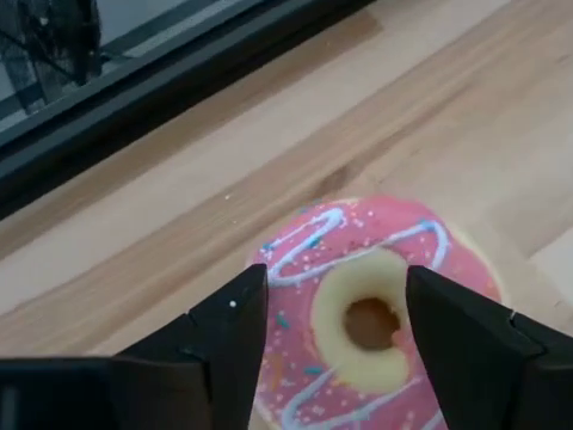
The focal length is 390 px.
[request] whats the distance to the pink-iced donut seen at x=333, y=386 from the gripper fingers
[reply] approximately 2.6 cm
